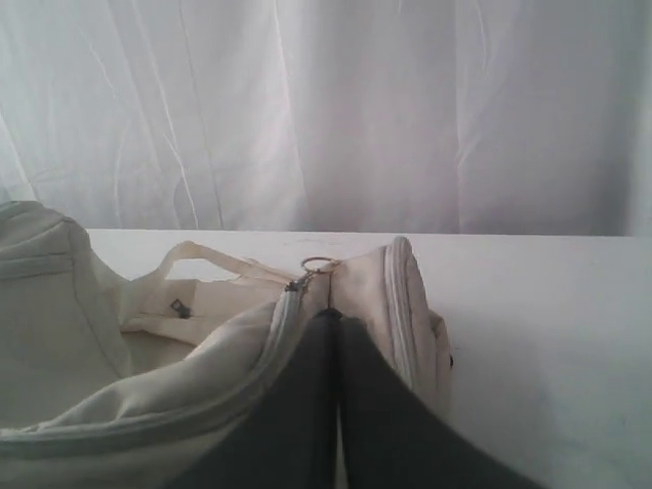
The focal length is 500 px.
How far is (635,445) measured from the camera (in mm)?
408

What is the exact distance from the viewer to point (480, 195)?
775 millimetres

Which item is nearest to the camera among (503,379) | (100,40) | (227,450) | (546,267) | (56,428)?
(227,450)

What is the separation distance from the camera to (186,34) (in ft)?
2.513

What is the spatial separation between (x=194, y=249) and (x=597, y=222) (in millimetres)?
581

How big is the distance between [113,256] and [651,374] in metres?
0.701

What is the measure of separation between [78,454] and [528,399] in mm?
370

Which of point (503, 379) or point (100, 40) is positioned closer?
point (503, 379)

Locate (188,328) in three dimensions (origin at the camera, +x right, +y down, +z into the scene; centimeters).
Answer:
(-14.4, 8.8, 53.3)

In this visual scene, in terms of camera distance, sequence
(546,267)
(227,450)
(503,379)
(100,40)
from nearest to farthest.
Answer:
(227,450) < (503,379) < (546,267) < (100,40)

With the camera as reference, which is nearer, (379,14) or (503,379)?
(503,379)

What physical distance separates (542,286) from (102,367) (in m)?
0.486

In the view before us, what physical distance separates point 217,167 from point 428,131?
0.366 meters

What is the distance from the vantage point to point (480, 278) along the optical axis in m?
0.634

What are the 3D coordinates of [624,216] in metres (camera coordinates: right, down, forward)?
(0.434, -0.041, 0.740)

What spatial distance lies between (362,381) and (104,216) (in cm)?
101.0

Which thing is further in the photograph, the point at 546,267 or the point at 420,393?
the point at 546,267

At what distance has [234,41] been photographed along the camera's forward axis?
0.750m

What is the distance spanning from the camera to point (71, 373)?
17.55 inches

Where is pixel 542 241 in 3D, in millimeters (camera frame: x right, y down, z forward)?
(296, -5, 695)

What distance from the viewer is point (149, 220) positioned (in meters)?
0.975

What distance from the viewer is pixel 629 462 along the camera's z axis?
1.296 feet

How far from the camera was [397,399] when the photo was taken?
0.082 m
